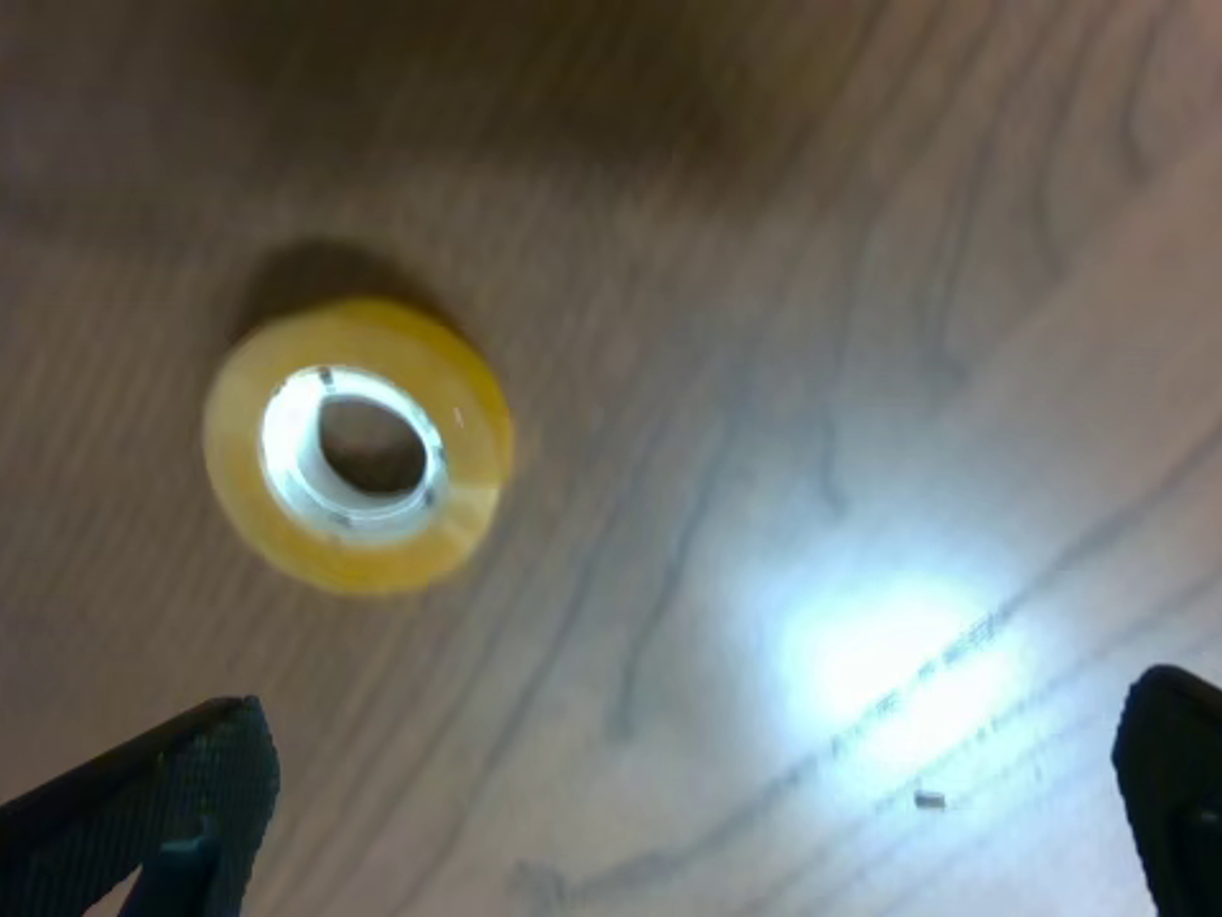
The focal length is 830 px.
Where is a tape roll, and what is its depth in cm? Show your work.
Position in the image: (362, 543)
Endpoints: (204, 447), (510, 447)
Apparent size = 510 - 204 = 306 px
Real size ≈ 5.6 cm
Distance from the camera = focal length * real size / apparent size = 830 * 5.6 / 306 = 15.2 cm
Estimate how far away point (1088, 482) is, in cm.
17.7
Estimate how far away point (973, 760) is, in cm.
19.9
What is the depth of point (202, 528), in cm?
17.6
